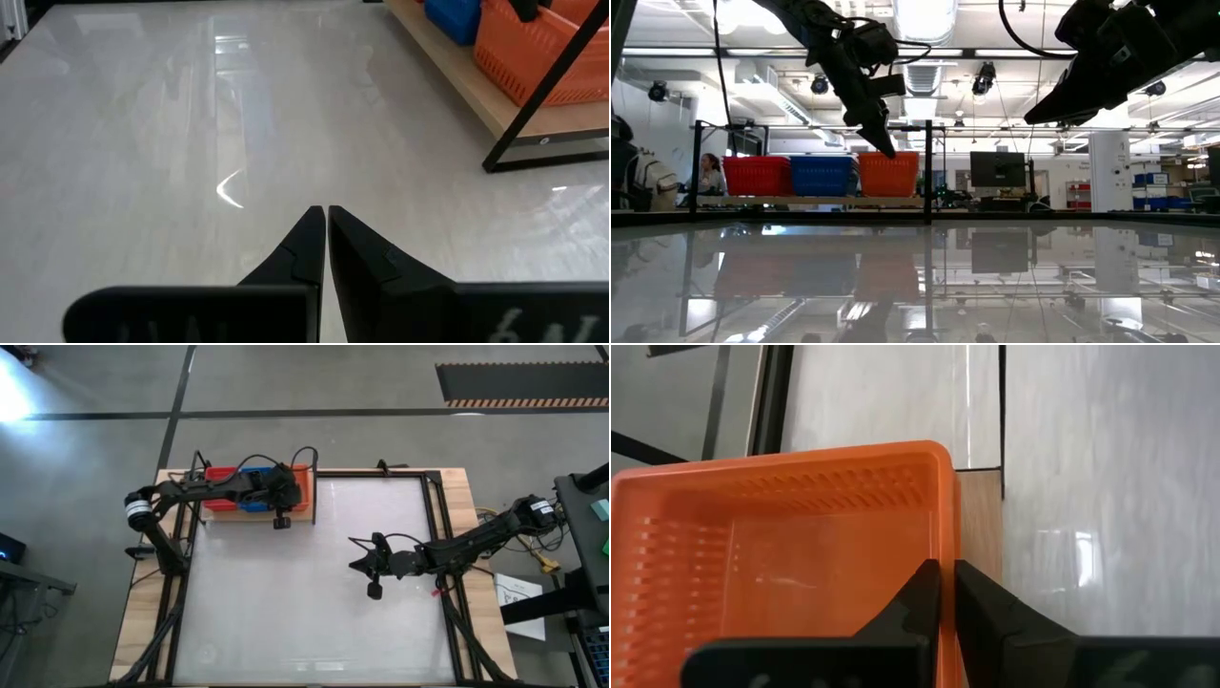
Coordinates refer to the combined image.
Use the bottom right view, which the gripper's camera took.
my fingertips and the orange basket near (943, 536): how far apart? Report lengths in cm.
1.6 cm
